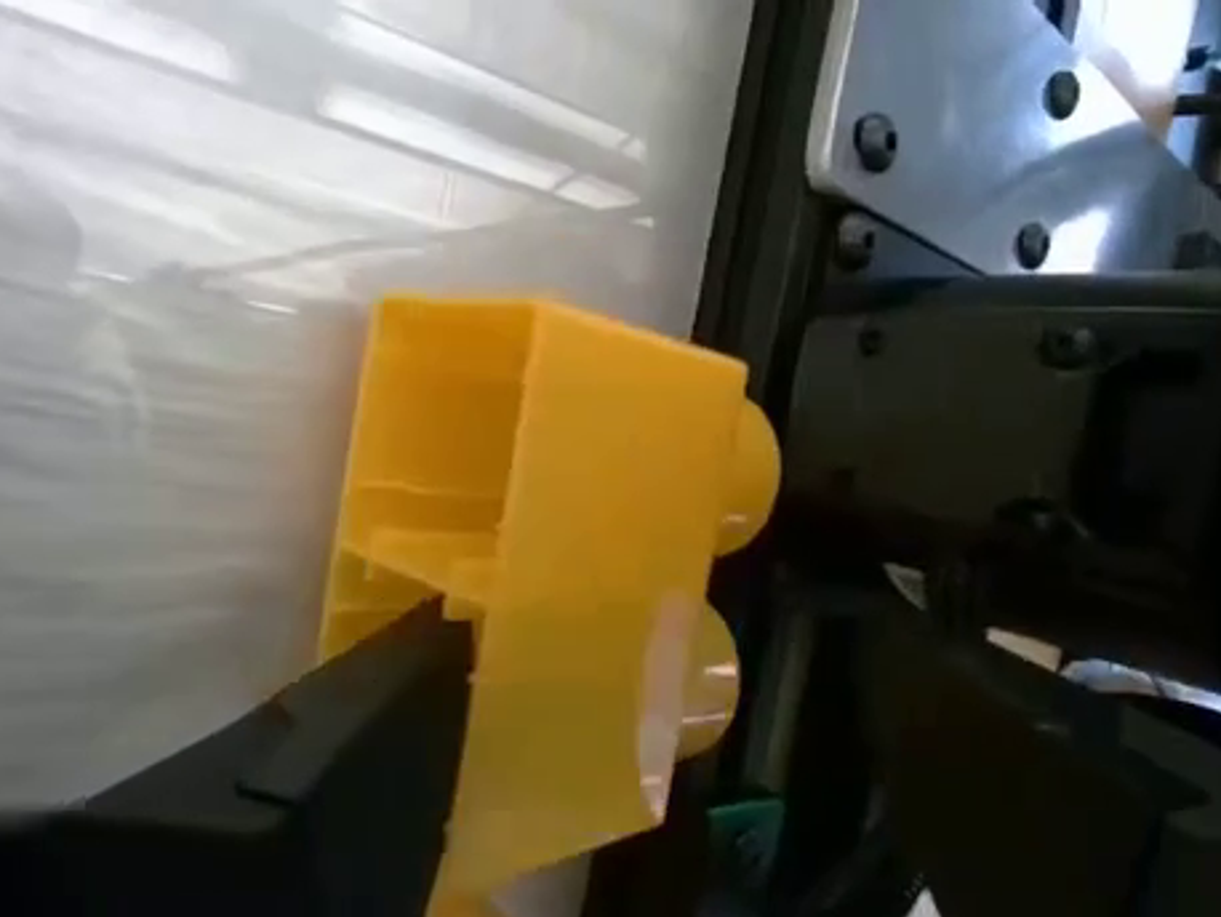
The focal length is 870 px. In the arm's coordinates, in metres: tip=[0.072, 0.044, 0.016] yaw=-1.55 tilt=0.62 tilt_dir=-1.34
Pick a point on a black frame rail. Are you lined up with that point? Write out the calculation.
Black frame rail: pixel (718, 294)
Where the gripper would land, going straight down: (674, 626)
Offset right in the image ≈ 0.036 m
Offset up in the image ≈ 0.040 m
Image right, in the arm's axes = (cos(yaw), sin(yaw)) = (cos(-1.55), sin(-1.55)) = (0.021, -1.000)
Image up, in the arm's axes = (-sin(yaw), cos(yaw)) = (1.000, 0.021)
Move = offset right · image right + offset up · image up = 0.036 · (0.021, -1.000) + 0.040 · (1.000, 0.021) = (0.041, -0.035) m
Goal = tip + move = (0.072, 0.044) + (0.041, -0.035) = (0.113, 0.009) m
Length of the move = √(0.041² + (-0.035)²) = 0.054 m
Lined up (within 0.02 m)? 0.054 ≥ 0.02, so no
